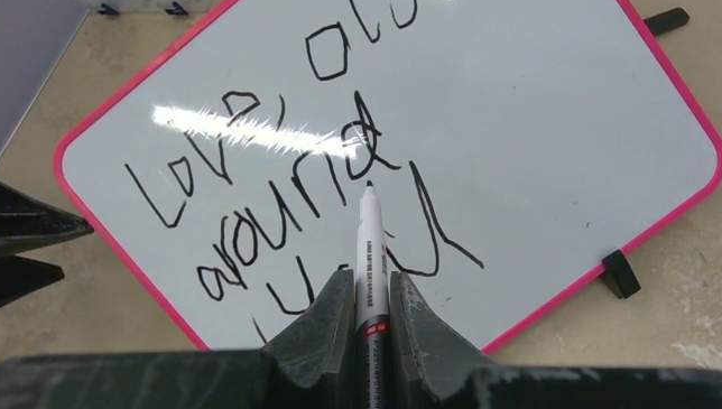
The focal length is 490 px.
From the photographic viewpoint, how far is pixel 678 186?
0.977 ft

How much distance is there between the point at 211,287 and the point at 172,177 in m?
0.075

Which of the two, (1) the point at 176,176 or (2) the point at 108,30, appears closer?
(1) the point at 176,176

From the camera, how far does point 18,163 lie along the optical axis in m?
0.604

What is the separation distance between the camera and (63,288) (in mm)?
510

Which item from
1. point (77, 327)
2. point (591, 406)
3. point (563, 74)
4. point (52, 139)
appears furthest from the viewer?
point (52, 139)

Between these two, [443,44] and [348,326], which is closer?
[348,326]

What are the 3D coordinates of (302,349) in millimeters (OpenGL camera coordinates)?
(-11, -26, -88)

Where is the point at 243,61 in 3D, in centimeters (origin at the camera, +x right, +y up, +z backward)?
(-7.1, 8.8, -29.9)

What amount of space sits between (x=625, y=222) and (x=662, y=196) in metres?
0.028

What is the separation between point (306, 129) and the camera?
303 millimetres

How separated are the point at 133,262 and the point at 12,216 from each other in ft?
0.347

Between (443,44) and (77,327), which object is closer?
(443,44)

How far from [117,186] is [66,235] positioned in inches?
3.79

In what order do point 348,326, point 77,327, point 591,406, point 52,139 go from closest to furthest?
point 591,406, point 348,326, point 77,327, point 52,139

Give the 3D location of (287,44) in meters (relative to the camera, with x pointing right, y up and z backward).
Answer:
(-0.044, 0.097, -0.296)

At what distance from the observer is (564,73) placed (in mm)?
291

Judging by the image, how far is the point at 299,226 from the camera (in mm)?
312

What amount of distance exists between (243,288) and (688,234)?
30.2 centimetres

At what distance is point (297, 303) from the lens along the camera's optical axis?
1.048ft

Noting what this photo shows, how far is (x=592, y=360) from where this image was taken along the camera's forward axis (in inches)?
12.57

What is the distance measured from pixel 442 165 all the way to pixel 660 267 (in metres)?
0.168

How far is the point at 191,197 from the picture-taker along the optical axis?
31.3 centimetres
